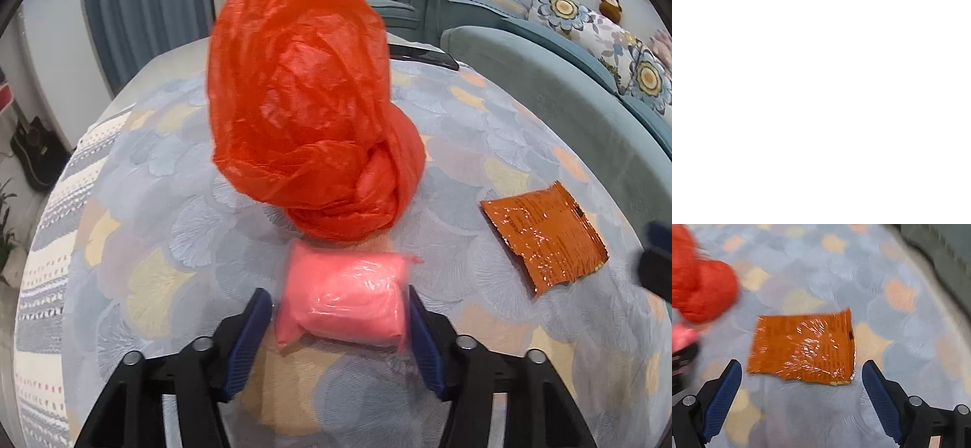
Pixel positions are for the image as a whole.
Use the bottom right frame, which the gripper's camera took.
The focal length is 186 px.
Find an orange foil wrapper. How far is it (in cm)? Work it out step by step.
Position in the image: (804, 348)
Opposite edges: (750, 349), (854, 346)
Size in the image = sqrt((854 - 750)^2 + (349 - 346)^2) = 104 px
Real size ≈ 10.8 cm
Depth = focal length * real size / size in the image = 186 * 10.8 / 104 = 19.3 cm
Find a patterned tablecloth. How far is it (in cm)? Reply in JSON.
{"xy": [819, 422], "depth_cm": 14.3}
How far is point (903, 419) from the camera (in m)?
0.063
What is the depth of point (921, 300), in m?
0.209
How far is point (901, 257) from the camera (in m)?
0.267
